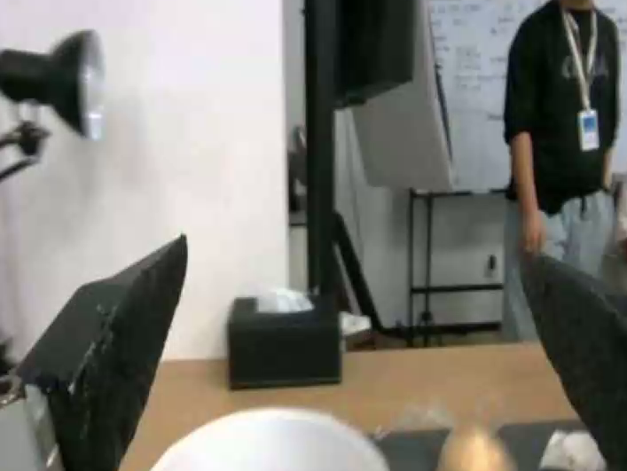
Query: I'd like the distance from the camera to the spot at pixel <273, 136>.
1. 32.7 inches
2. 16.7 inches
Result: 1
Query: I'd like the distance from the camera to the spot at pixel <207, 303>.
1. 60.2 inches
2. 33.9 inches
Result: 2
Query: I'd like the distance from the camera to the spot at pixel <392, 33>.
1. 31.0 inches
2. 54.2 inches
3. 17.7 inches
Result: 1
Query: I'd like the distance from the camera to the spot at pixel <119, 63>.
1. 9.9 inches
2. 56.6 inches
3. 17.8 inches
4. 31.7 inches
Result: 4
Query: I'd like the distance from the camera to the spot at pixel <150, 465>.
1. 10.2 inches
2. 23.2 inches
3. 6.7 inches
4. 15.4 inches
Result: 2
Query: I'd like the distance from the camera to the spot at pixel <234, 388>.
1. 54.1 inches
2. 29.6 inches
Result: 2
